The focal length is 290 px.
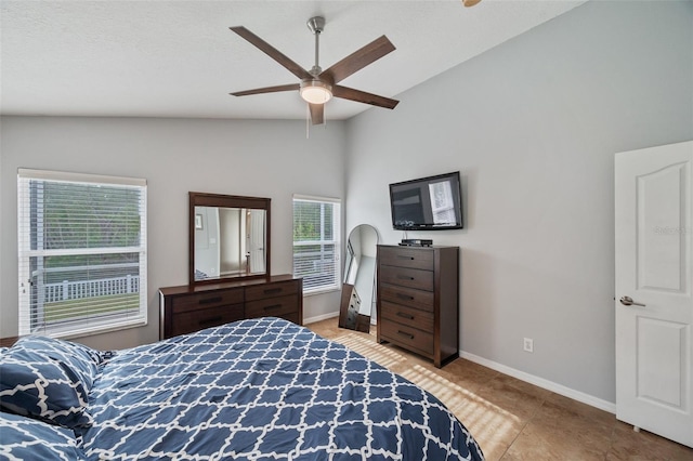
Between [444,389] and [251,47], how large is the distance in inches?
122

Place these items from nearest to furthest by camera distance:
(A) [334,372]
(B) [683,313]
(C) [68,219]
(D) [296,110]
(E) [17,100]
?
(A) [334,372] < (B) [683,313] < (E) [17,100] < (C) [68,219] < (D) [296,110]

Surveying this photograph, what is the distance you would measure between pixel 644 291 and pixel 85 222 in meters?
4.56

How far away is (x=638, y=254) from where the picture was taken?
1.98m

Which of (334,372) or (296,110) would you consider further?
(296,110)

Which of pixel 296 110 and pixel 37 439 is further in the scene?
pixel 296 110

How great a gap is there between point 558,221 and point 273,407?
2.59 metres

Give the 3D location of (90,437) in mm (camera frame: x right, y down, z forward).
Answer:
(-960, 777, 1076)

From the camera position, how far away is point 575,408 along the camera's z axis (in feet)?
7.29

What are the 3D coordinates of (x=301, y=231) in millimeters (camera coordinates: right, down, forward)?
(-664, 8, 4238)

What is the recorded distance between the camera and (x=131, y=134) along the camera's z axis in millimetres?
2893

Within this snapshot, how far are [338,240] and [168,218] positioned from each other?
237 centimetres

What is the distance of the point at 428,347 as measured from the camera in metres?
2.97

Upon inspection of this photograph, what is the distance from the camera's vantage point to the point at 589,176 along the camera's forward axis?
7.54ft

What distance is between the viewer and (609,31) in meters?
2.20

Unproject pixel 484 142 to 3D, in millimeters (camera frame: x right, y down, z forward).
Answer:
(1418, -907, 2949)

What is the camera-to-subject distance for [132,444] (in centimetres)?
103

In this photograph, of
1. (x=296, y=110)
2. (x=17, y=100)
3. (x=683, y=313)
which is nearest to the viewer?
(x=683, y=313)

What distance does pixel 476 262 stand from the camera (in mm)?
3021

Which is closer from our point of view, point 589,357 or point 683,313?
point 683,313

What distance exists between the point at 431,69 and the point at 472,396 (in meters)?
3.28

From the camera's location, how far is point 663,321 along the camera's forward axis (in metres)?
1.88

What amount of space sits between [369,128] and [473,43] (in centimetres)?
176
